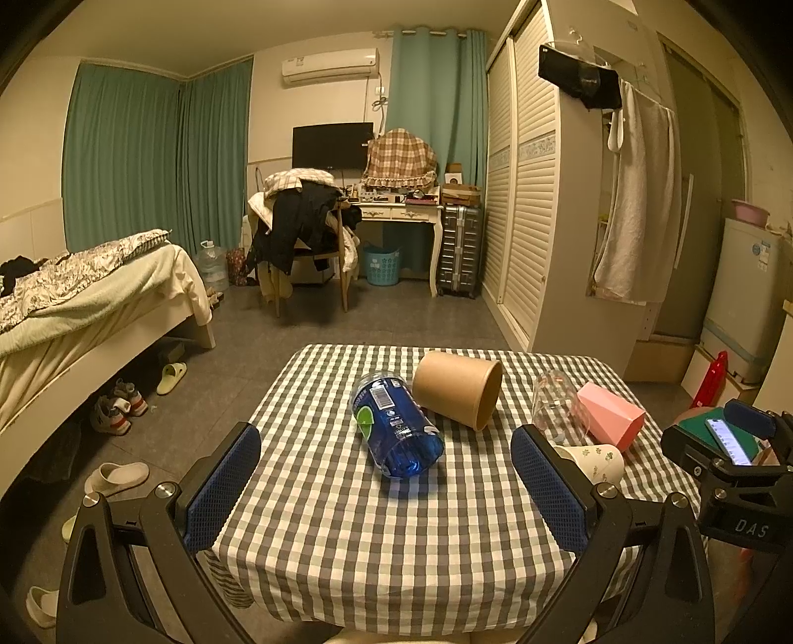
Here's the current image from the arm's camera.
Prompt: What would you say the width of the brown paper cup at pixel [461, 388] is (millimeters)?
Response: about 73 millimeters

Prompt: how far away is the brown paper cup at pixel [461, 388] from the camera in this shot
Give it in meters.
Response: about 0.322 meters

